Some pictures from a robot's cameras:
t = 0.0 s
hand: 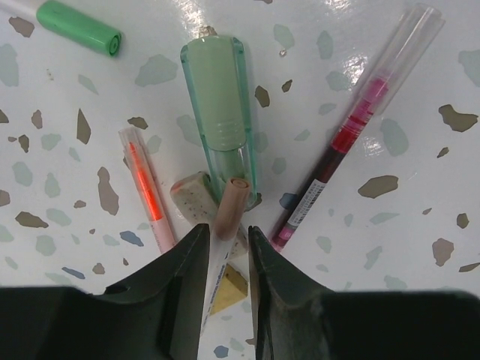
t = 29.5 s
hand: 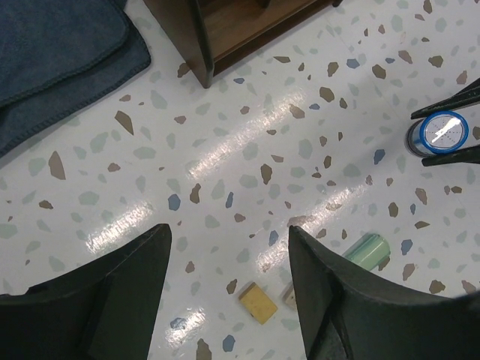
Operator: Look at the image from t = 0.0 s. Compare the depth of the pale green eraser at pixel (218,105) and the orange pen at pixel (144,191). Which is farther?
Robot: The orange pen.
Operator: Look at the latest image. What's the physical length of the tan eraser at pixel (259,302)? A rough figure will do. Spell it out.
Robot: Four centimetres.
